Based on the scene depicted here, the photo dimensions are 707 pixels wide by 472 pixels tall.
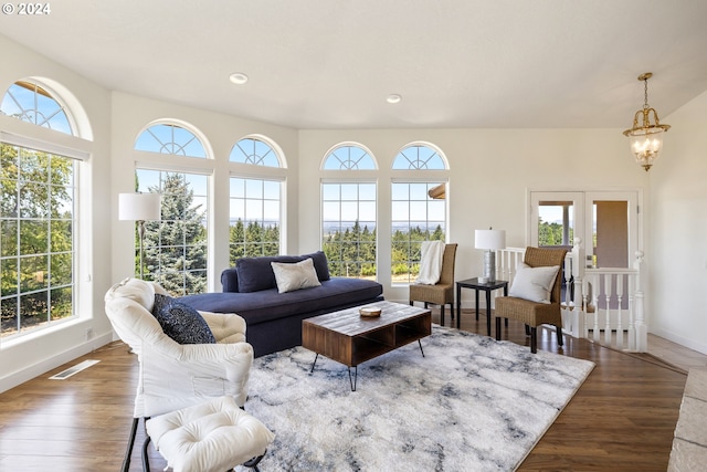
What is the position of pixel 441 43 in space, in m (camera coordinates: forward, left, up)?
(2.84, -0.78, 1.71)

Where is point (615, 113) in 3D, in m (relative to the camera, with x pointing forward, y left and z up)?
(4.38, -3.58, 1.67)

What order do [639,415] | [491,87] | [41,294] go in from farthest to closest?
[491,87] → [41,294] → [639,415]

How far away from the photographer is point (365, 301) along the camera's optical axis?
13.3 ft

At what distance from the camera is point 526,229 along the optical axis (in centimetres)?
502

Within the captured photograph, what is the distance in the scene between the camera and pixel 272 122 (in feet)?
15.7

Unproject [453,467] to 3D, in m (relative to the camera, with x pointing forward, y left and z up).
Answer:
(1.67, -0.52, -1.20)

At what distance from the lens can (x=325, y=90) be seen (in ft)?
12.3

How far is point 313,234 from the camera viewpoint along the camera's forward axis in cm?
515

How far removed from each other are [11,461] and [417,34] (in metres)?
3.90

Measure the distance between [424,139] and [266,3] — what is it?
3295 millimetres

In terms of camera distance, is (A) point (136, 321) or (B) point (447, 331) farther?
(B) point (447, 331)

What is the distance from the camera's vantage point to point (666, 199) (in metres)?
4.59

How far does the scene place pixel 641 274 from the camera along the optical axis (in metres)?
3.62

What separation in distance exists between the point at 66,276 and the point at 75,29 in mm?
2302

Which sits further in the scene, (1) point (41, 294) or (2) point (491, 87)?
(2) point (491, 87)

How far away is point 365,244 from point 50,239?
3772mm

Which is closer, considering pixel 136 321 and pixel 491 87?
pixel 136 321

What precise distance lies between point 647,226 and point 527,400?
171 inches

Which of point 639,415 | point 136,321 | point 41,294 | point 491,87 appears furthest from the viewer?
point 491,87

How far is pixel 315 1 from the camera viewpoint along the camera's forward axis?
232 centimetres

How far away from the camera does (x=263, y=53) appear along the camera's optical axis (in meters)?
2.98

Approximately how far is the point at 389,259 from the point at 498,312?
1955mm
